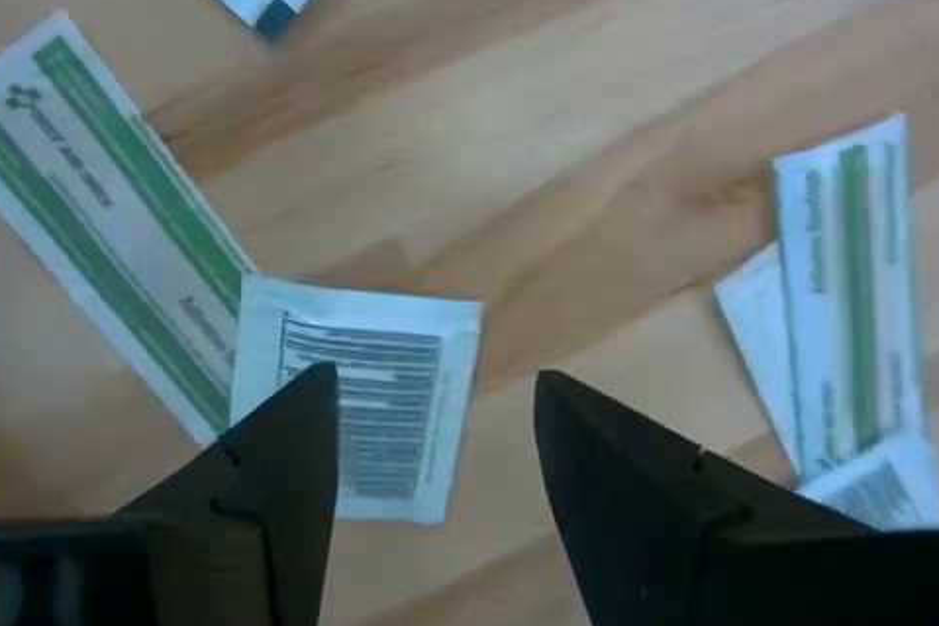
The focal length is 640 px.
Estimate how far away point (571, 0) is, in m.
0.123
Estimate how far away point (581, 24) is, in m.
0.125
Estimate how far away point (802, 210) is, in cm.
14.0
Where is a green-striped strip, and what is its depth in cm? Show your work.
Pixel: (175, 208)
Opposite edges: (47, 43), (241, 292)
Size in pixels = sqrt((241 - 47)^2 + (292 - 43)^2) = 316 px
True size ≈ 5.9 cm
Depth = focal length * true size / size in pixels = 640 * 5.9 / 316 = 11.9 cm
